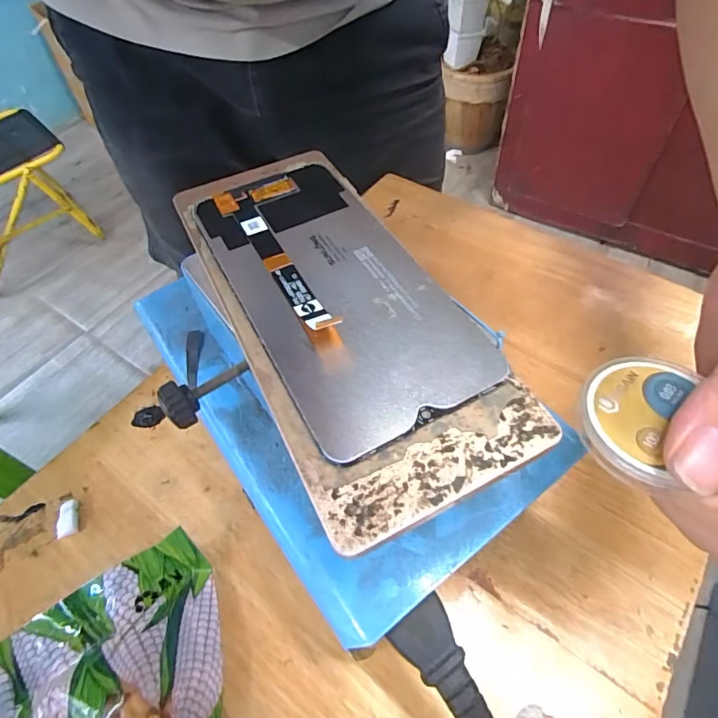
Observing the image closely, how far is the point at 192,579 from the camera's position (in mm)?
240

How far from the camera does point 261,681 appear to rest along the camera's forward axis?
8.81 inches

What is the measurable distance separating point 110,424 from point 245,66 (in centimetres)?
32.9

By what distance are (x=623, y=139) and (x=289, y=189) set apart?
1334mm

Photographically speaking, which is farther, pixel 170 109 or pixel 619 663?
pixel 170 109

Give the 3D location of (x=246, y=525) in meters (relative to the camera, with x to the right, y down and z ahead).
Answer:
(-0.064, 0.094, 0.266)

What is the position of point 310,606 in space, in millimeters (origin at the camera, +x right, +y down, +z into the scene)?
(-25, 127, 242)

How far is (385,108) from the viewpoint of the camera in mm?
491

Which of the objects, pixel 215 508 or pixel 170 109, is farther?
pixel 170 109

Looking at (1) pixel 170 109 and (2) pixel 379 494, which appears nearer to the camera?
(2) pixel 379 494

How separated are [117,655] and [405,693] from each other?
0.130m

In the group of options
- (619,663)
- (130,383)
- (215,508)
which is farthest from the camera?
(130,383)

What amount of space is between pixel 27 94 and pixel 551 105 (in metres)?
1.827

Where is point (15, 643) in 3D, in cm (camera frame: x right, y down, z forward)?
(-16.4, 13.5, 22.4)

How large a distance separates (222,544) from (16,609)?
0.355 feet

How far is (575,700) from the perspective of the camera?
21.8 cm

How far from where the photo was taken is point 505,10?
143.8cm

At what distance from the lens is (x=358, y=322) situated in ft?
0.566

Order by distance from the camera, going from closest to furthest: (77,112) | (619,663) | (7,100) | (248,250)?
(248,250) → (619,663) → (7,100) → (77,112)

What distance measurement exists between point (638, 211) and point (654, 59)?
1.163 ft

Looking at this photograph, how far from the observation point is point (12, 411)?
1114 mm

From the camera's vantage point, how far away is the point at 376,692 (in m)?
0.221

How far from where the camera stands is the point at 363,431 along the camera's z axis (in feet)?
0.485
